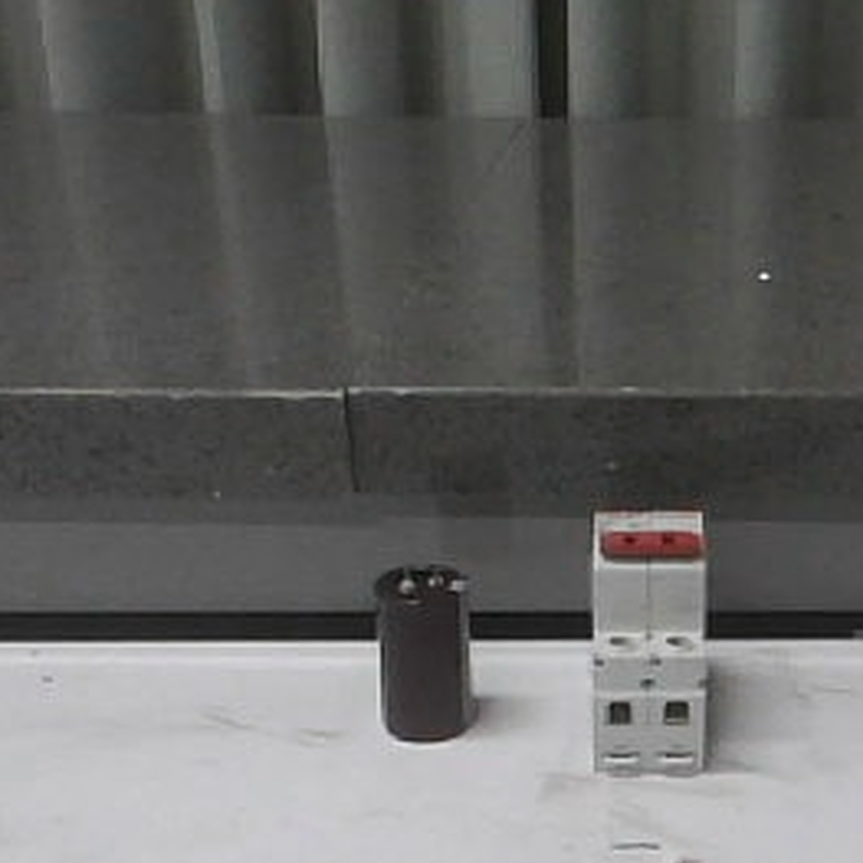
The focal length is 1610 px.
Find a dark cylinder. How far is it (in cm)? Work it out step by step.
Position in the image: (421, 605)
Endpoints: (420, 568), (426, 739)
Size in the image = √((426 - 420)² + (739 - 568)²) = 171 px
Physical size ≈ 5.6 cm
Distance from the camera = focal length × physical size / size in the image = 1610 × 5.6 / 171 = 52.7 cm
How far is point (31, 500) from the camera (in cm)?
57.8
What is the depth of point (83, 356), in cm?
58.7
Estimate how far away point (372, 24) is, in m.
1.04
